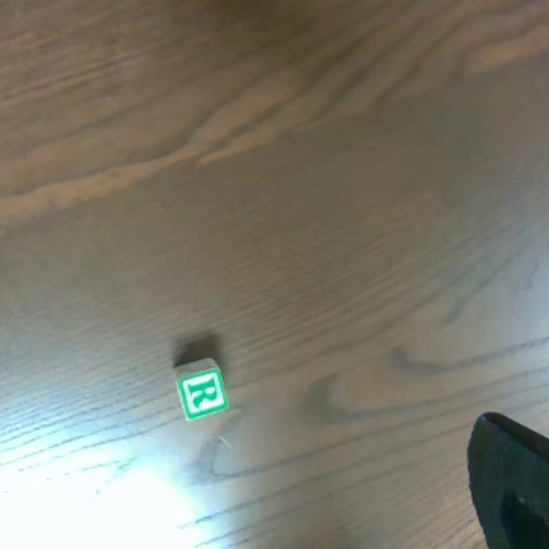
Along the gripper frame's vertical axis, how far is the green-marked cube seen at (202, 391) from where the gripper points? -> 13.9 cm down
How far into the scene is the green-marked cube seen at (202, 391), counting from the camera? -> 33.1 cm
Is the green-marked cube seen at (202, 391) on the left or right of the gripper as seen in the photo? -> left
